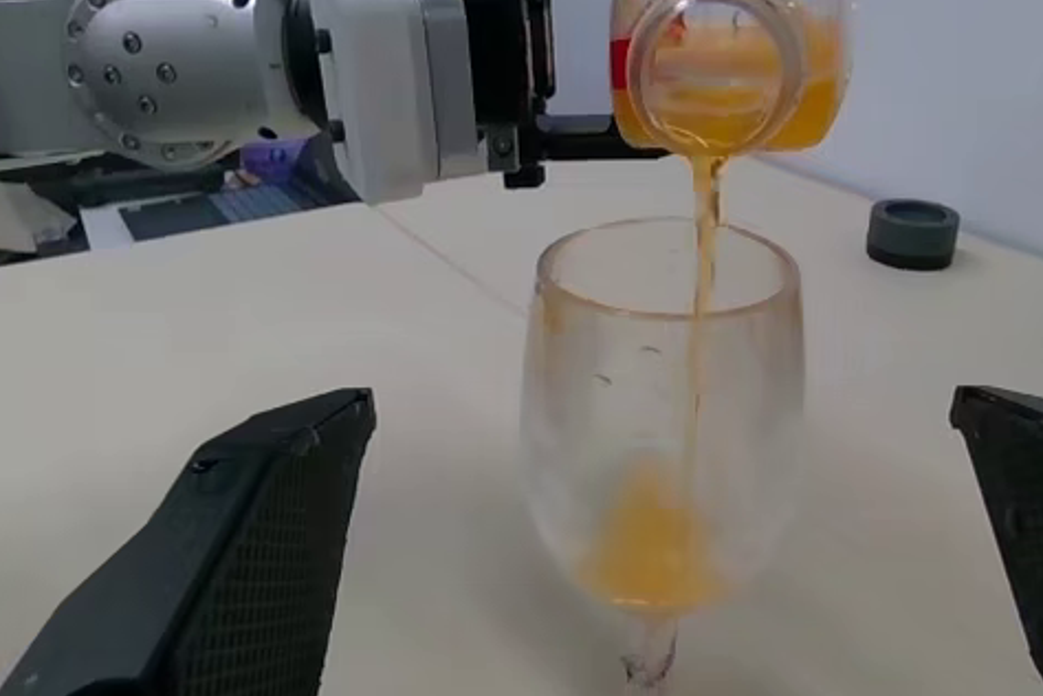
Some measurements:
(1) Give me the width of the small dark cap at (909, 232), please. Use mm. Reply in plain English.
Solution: Width-wise, the small dark cap at (909, 232) comes in at 58 millimetres.
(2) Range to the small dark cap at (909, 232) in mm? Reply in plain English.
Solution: The camera is separated from the small dark cap at (909, 232) by 577 millimetres.
